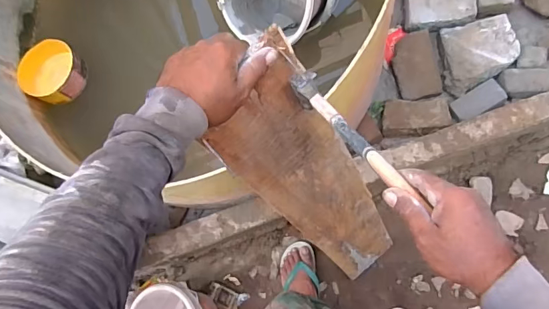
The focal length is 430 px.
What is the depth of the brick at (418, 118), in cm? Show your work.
Edge pixels: (381, 120), (451, 115)
True size ≈ 20.2 cm
Apparent size = √((451 - 381)² + (120 - 115)²) = 70 px
Distance = focal length × true size / apparent size = 430 × 20.2 / 70 = 124.1 cm
